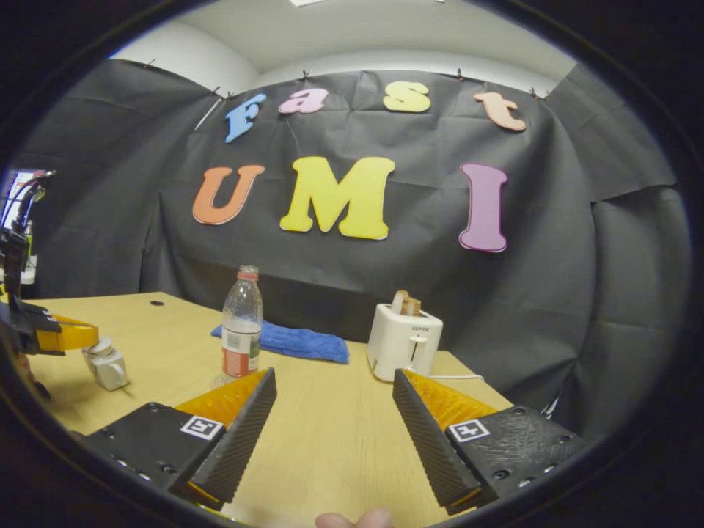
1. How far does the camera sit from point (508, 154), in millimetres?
I'd estimate 631 millimetres.
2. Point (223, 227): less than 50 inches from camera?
yes
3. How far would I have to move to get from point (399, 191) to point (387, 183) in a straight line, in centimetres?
Close to 4.7 centimetres.
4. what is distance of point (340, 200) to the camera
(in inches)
Maybe 29.4 inches.
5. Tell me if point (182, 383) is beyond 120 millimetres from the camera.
yes
